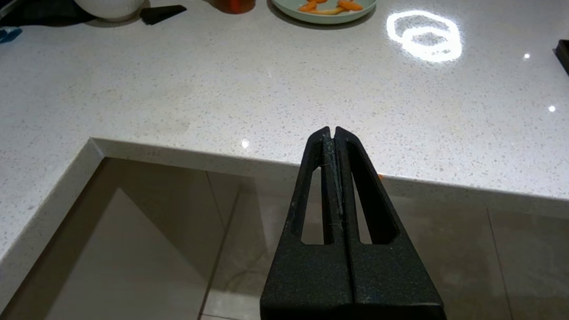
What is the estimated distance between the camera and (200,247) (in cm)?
93.6

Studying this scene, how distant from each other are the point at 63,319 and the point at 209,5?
1.723 ft

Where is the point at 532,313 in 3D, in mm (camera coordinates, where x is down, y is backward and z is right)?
(503, -1079, 813)

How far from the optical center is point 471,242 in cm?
124.2

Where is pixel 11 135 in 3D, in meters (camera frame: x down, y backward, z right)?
(-0.030, -0.425, -0.325)

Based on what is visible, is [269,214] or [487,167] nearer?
[487,167]

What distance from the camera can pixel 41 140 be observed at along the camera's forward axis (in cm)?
41.9

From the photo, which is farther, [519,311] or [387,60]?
[519,311]

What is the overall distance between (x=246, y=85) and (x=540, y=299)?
4.090ft

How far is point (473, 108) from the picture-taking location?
0.449 meters

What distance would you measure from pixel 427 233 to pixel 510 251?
0.304 metres

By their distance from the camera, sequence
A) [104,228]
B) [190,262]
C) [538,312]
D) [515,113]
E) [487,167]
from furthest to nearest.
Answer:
1. [538,312]
2. [190,262]
3. [104,228]
4. [515,113]
5. [487,167]

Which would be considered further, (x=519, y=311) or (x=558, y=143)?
(x=519, y=311)

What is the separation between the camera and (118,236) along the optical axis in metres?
0.536

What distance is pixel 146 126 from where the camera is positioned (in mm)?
430

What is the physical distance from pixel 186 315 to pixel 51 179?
64.6cm

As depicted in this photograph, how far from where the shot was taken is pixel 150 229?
638 millimetres

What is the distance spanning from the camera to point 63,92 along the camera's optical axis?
471mm

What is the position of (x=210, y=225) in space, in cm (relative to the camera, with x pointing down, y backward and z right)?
(18.6, -99.6, -21.2)

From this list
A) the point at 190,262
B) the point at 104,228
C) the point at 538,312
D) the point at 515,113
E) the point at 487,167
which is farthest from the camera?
the point at 538,312

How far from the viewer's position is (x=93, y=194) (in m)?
0.462

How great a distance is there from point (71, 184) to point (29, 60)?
24.7 cm

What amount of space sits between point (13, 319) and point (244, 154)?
0.291m
